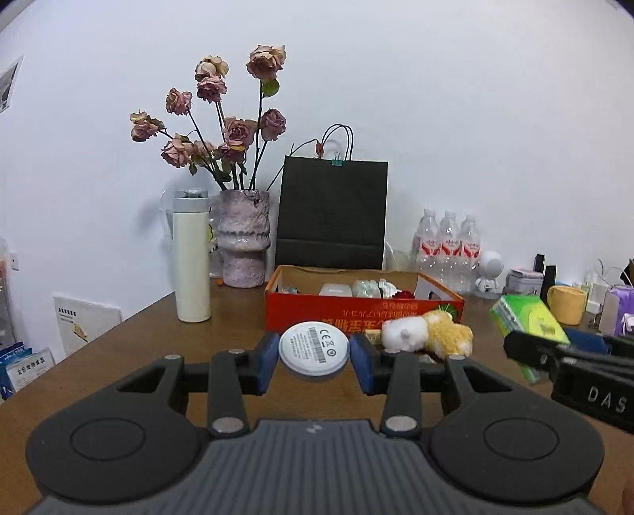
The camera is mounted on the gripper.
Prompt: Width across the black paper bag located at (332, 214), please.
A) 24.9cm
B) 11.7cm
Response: A

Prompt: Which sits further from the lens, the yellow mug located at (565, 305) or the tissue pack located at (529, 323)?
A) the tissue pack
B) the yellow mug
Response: B

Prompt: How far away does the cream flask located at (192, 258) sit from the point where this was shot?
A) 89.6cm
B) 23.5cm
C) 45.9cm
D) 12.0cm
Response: C

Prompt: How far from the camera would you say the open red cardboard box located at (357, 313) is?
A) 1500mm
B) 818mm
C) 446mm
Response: C

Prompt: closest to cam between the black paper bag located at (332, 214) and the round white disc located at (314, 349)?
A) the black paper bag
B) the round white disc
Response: B

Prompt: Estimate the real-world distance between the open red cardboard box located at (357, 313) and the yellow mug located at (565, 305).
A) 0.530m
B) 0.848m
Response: A

